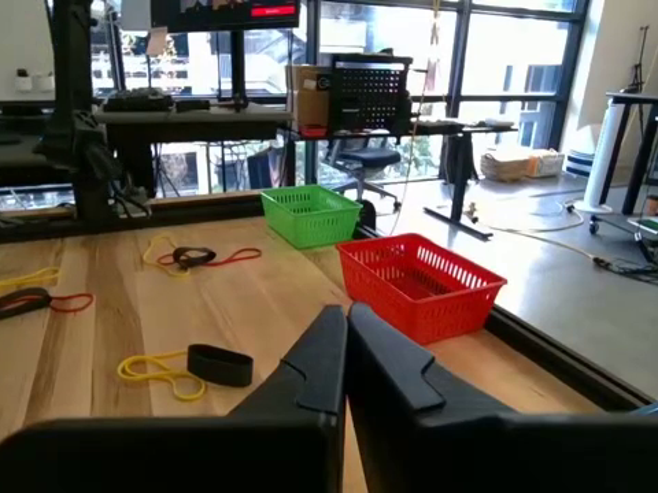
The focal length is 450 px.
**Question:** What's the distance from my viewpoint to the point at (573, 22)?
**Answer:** Around 4789 mm.

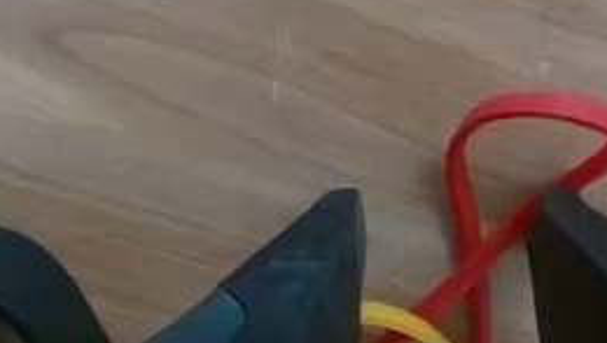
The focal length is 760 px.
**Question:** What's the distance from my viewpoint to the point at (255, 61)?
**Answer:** Around 94 mm.

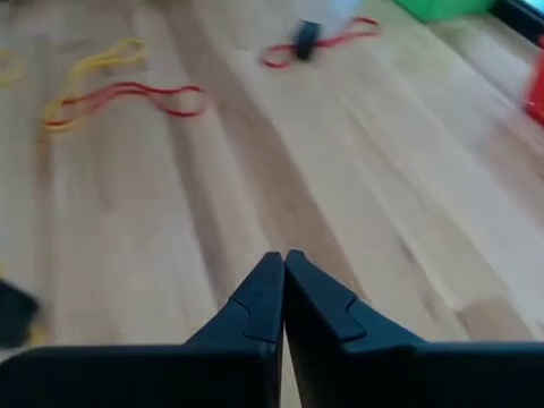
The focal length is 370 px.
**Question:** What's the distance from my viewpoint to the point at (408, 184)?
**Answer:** Around 281 mm.

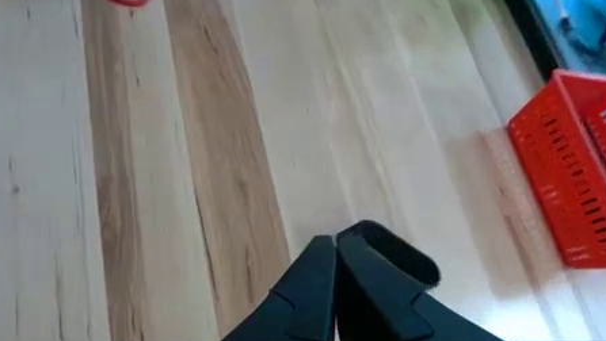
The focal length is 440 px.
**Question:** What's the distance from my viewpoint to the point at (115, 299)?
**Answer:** Around 178 mm.

